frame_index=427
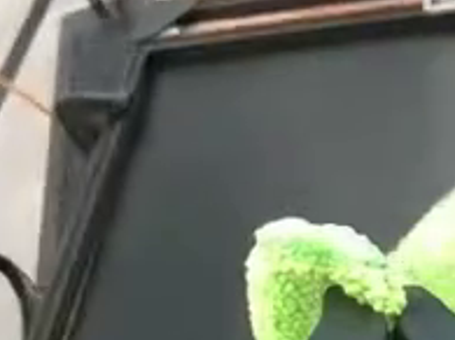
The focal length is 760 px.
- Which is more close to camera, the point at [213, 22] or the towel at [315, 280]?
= towel at [315, 280]
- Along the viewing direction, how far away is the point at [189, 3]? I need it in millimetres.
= 759
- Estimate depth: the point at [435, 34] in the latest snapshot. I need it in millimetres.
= 660
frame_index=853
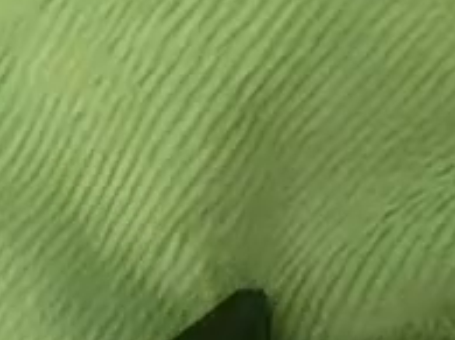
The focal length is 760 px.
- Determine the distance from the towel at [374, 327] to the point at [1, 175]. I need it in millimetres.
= 63
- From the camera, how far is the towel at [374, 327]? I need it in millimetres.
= 114
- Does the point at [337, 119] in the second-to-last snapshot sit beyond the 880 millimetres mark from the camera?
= Nope
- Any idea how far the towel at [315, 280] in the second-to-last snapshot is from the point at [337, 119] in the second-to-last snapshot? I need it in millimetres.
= 552
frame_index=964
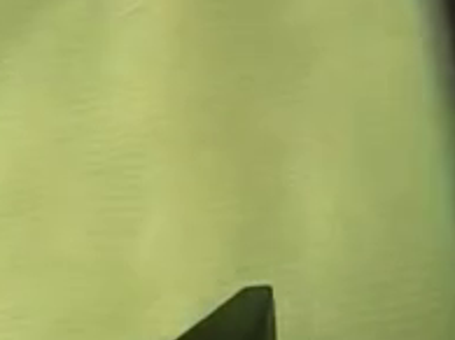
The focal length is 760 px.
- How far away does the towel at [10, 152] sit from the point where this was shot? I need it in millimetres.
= 156
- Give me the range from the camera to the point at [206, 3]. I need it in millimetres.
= 142
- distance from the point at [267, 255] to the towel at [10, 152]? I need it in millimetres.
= 58
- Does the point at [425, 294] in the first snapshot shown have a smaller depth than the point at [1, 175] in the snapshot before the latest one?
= Yep
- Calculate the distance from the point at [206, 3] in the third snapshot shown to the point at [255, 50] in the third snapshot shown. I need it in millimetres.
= 13
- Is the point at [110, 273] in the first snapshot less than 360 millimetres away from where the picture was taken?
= Nope
